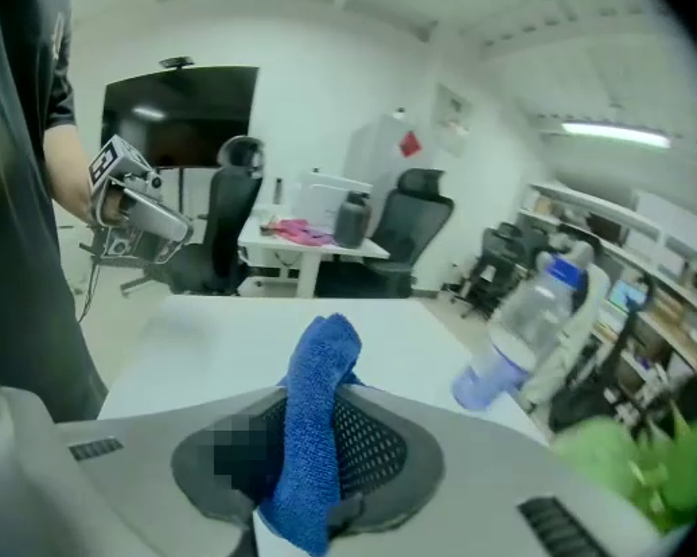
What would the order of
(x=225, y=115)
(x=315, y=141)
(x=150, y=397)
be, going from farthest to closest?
(x=315, y=141) > (x=225, y=115) > (x=150, y=397)

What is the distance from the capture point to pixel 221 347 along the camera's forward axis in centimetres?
25.3

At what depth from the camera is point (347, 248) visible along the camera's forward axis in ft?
2.599

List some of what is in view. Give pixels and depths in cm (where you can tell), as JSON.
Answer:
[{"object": "cloth", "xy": [312, 437]}, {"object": "table", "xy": [225, 335], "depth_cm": 27.7}]

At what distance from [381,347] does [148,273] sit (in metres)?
1.232

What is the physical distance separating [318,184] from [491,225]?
2590mm

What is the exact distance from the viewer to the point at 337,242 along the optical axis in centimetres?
78.9

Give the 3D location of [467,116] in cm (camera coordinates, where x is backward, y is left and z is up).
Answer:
(-156.6, -120.6, 155.1)

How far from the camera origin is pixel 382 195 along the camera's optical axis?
136.3 centimetres

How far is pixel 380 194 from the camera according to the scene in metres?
1.355

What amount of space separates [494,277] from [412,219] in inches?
60.76

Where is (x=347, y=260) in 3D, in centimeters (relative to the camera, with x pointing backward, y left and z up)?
(-144.9, 0.4, 13.0)

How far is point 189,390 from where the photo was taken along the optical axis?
179 millimetres

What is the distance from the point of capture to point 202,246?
31.21 inches

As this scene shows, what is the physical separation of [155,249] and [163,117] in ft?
4.679

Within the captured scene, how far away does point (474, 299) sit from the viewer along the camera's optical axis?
2468 mm

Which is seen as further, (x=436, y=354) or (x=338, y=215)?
(x=338, y=215)

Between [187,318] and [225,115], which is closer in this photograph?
[187,318]
